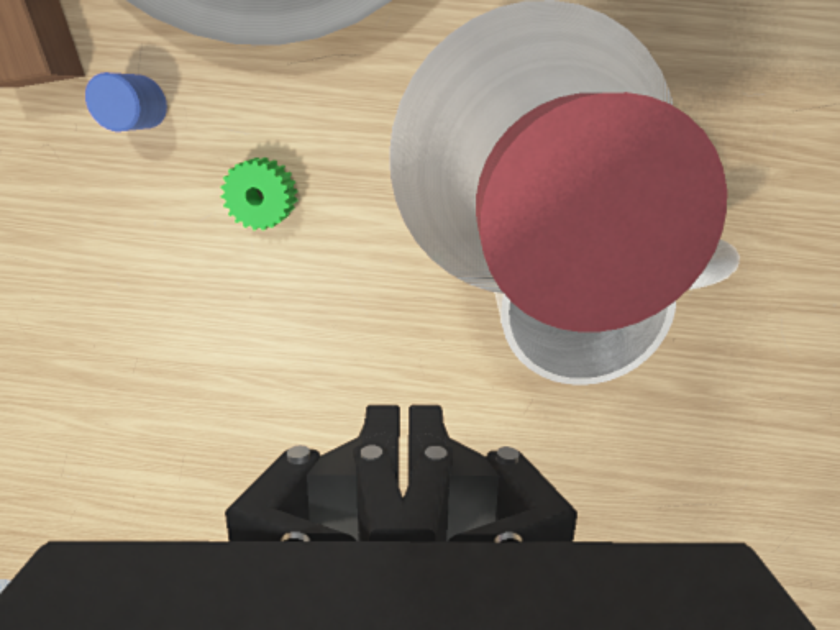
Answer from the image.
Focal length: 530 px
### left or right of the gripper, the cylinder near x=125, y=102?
left

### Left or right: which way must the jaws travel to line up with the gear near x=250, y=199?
left

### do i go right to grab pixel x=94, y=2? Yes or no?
no

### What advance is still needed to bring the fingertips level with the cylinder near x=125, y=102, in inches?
5.6

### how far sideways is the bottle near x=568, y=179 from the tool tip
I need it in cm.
2.1 right

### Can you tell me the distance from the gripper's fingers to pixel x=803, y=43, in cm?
25.5

